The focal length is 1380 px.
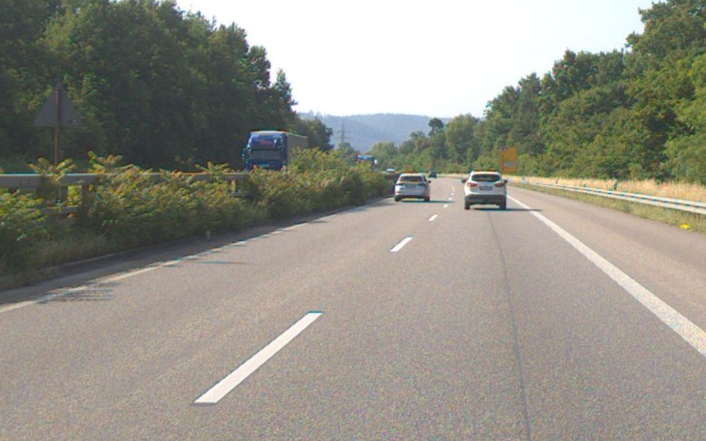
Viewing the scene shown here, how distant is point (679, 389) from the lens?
995 centimetres

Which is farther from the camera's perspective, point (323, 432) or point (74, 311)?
point (74, 311)

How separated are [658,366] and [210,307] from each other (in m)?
6.46

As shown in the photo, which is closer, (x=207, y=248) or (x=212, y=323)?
(x=212, y=323)

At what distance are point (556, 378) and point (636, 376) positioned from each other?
0.76 meters

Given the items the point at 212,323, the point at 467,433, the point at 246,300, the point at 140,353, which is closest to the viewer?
the point at 467,433

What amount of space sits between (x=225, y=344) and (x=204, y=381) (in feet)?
7.34

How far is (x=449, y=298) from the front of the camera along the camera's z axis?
56.0ft

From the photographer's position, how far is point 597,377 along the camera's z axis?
10468 mm

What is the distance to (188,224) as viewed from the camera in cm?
2936

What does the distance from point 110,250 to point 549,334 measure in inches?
484

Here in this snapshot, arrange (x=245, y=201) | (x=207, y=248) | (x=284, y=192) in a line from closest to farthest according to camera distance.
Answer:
(x=207, y=248) → (x=245, y=201) → (x=284, y=192)

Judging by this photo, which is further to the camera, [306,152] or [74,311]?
[306,152]

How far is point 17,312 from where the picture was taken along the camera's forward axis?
15550 millimetres

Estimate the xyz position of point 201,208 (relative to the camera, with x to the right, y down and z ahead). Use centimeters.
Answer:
(-331, -26, 3119)

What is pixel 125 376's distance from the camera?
10.7m

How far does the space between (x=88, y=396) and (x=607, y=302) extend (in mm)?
8449

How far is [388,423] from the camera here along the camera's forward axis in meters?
8.61

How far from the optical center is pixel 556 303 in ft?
54.2

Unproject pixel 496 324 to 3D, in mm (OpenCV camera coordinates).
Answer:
(1472, 1020, 14178)

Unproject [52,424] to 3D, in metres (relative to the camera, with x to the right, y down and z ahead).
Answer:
(-1.79, 1.17, 8.67)

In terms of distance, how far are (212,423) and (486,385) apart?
7.56ft

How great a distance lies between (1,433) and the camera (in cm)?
846
